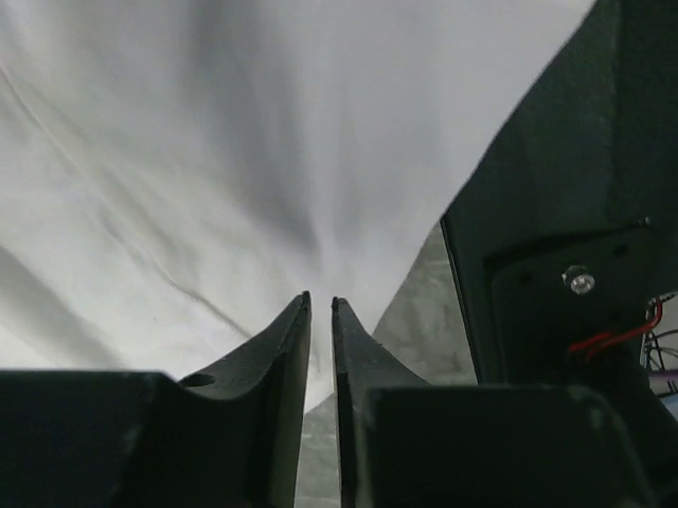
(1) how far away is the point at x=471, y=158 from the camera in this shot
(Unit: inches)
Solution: The point at x=471, y=158 sits about 6.0 in away.
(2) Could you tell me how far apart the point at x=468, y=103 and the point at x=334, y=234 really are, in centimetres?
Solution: Roughly 7.0 cm in a straight line.
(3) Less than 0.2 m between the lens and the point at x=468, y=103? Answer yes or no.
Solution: yes
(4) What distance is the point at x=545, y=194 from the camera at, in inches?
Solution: Approximately 6.4 in.
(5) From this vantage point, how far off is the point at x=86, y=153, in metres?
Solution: It's about 0.146 m away.
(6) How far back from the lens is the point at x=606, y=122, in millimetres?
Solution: It's about 146 mm away.
